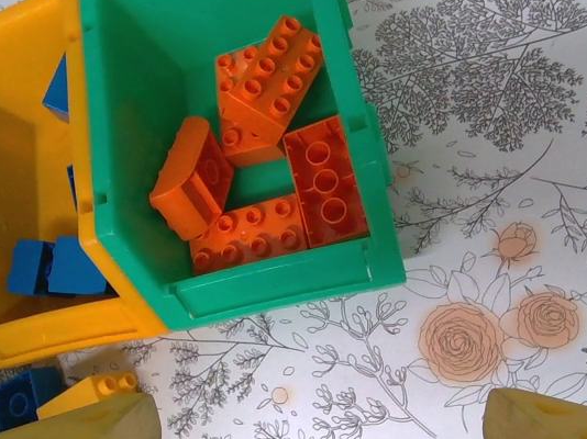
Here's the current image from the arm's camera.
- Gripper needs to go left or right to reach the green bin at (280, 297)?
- left
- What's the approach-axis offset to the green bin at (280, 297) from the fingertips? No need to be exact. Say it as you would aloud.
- ten centimetres
